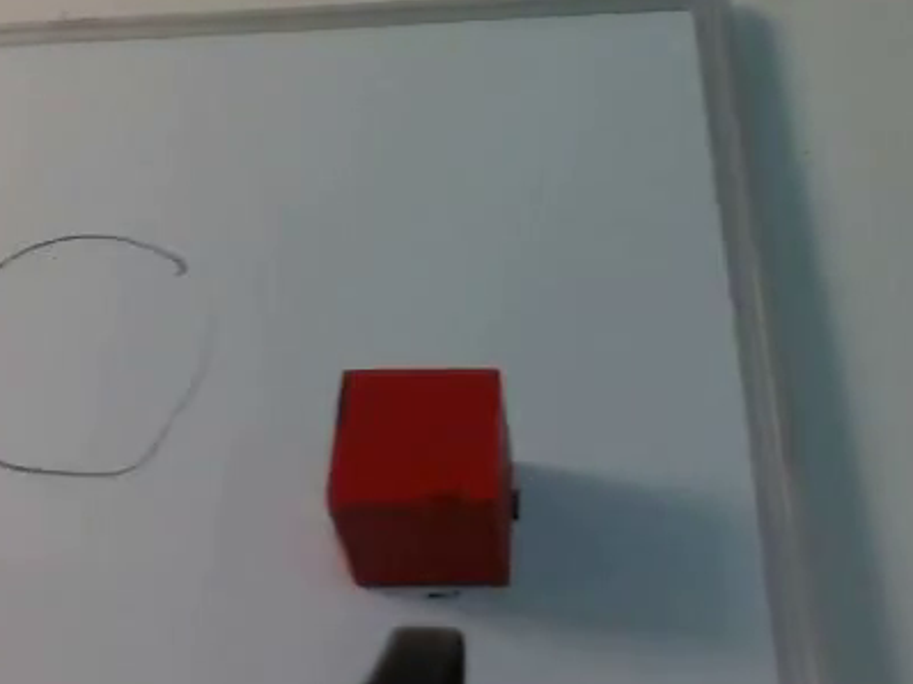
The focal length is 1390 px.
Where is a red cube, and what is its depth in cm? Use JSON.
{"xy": [420, 446], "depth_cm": 40.0}
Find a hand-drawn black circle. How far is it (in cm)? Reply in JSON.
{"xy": [182, 267], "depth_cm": 53.6}
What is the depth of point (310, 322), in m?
0.511
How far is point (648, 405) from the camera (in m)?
0.474
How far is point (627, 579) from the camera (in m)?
0.431
